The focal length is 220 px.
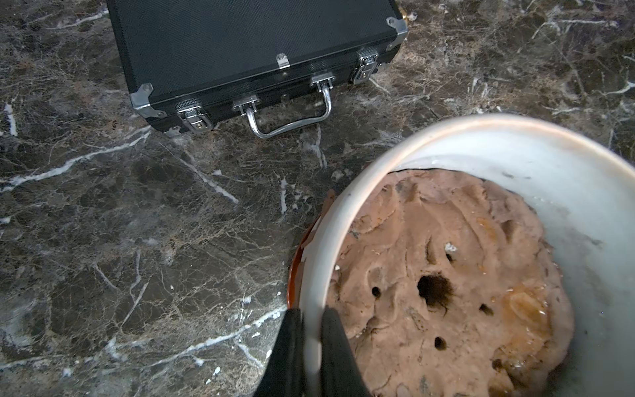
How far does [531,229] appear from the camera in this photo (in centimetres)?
15.2

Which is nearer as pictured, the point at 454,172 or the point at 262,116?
the point at 454,172

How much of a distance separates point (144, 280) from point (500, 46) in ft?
1.808

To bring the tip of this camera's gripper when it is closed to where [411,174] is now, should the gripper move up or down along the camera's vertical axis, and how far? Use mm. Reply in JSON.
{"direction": "up", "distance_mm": 62}

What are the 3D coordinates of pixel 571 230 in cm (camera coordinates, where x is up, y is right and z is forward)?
(-2.3, 17.0, 14.6)

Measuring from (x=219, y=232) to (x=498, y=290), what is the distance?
25.0cm

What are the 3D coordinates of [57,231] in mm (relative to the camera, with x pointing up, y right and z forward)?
(-39, -272, 237)

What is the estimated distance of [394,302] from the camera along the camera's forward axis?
0.436ft

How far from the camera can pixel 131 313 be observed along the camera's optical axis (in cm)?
23.0

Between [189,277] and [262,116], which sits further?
[262,116]

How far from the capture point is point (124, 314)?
0.229 metres

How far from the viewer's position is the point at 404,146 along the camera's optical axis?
0.334 feet

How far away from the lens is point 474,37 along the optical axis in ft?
1.077

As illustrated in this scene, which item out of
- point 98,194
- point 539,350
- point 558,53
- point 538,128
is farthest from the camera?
point 558,53

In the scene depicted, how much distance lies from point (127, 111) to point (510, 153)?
1.212 ft

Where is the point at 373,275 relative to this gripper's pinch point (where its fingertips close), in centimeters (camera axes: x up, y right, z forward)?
(0.2, 3.8, 4.3)

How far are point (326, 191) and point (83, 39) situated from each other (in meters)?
0.351

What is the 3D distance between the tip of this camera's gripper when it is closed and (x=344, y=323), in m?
0.035

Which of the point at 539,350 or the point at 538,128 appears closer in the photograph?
the point at 538,128

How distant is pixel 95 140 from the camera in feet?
0.842

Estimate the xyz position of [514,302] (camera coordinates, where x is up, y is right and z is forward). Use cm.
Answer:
(-6.6, 12.9, 14.2)

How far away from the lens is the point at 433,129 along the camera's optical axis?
0.342 ft

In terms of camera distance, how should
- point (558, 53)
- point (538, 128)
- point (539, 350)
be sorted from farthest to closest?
point (558, 53)
point (539, 350)
point (538, 128)

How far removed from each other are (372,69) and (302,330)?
0.919 feet

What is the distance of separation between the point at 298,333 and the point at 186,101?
0.227 metres

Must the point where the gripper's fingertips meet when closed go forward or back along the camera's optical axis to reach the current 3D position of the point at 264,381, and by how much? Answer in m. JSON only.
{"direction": "back", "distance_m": 0.035}

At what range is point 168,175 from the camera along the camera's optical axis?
25.7 centimetres
